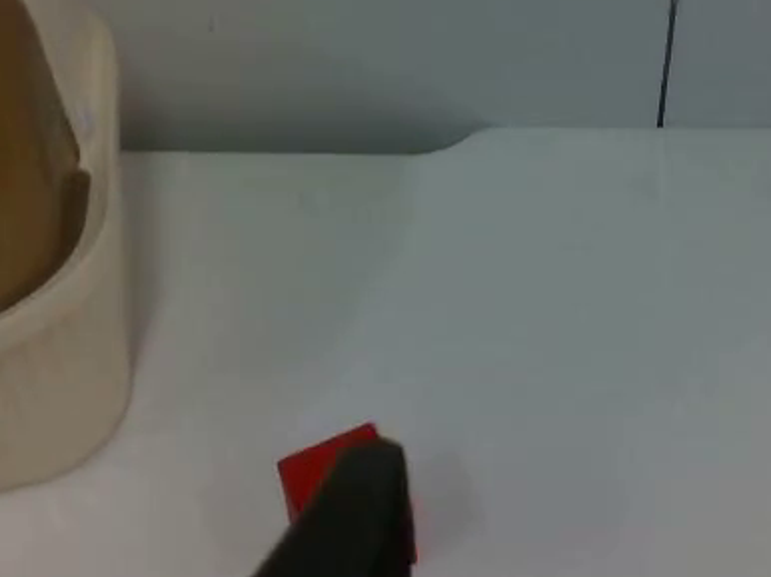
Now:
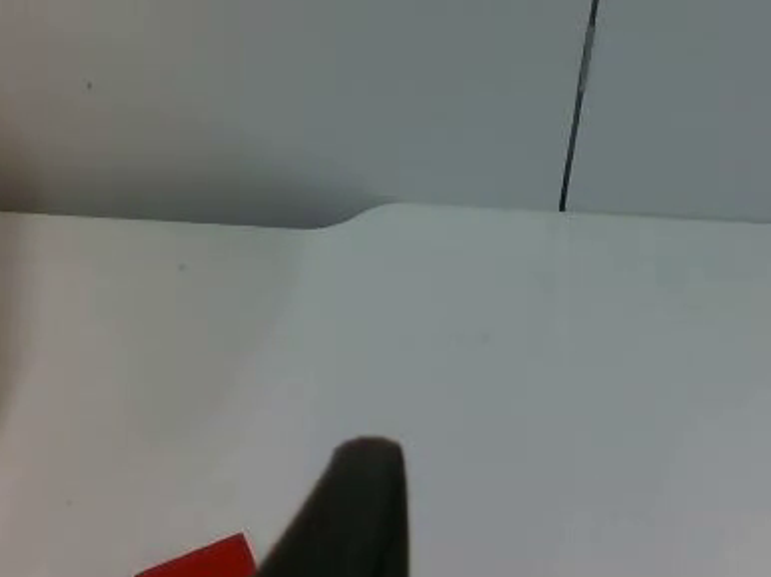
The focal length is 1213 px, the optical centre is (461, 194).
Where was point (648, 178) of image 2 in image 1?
[745, 90]
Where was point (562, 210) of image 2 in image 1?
[660, 126]
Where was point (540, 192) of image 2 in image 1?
[637, 108]
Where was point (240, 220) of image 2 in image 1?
[352, 151]
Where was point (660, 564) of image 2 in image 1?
[770, 447]
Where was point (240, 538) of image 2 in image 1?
[368, 427]
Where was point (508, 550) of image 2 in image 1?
[623, 438]
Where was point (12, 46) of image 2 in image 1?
out of view
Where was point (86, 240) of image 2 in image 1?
[212, 173]
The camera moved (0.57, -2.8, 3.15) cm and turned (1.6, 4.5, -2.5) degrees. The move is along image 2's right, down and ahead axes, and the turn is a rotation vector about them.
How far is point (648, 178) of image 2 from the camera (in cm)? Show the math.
Match in image 1: (745, 90)
Lens distortion: small
With the camera's turn undone = (745, 90) rotated by (-1.6, -4.5, 2.5) degrees = (649, 136)
Parallax in y = 136 - 178 = -42 px
Pixels from centre = 136 - 194 = -58 px
Depth = (focal length * move down - pixels from centre * move ahead) / parallax = (1213 * (-2.8) - (-58) * 3.15) / (-42) = (-3396.4 - (-182.7)) / (-42) = -3213.7 / (-42) = 76.5 cm
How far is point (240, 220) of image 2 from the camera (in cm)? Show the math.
Match in image 1: (352, 151)
Lens distortion: small
With the camera's turn undone = (352, 151) rotated by (-1.6, -4.5, 2.5) degrees = (256, 178)
Parallax in y = 178 - 220 = -42 px
Pixels from centre = 178 - 194 = -16 px
Depth = (focal length * move down - pixels from centre * move ahead) / parallax = (1213 * (-2.8) - (-16) * 3.15) / (-42) = (-3396.4 - (-50.4)) / (-42) = -3346 / (-42) = 79.7 cm
